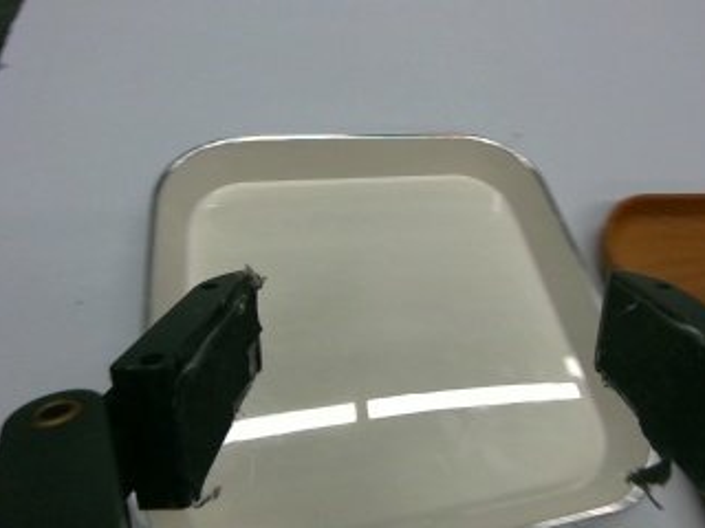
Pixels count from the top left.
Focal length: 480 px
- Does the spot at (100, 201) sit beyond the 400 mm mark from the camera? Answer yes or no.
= No
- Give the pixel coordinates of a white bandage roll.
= No white bandage roll in this image
